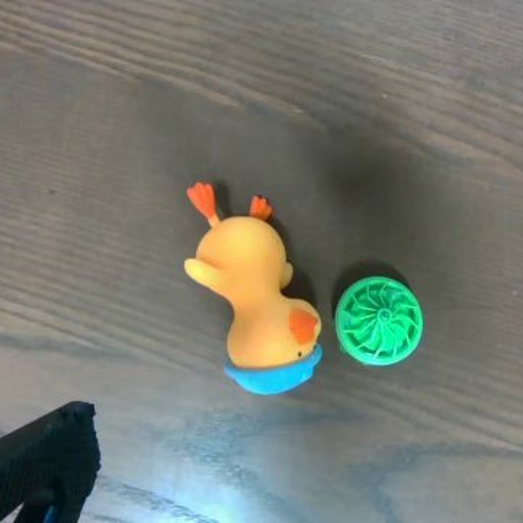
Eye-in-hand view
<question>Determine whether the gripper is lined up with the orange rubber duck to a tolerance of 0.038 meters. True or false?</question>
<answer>False</answer>
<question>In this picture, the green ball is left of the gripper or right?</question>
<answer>Right</answer>
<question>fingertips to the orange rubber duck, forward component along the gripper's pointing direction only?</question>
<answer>0.158 meters</answer>
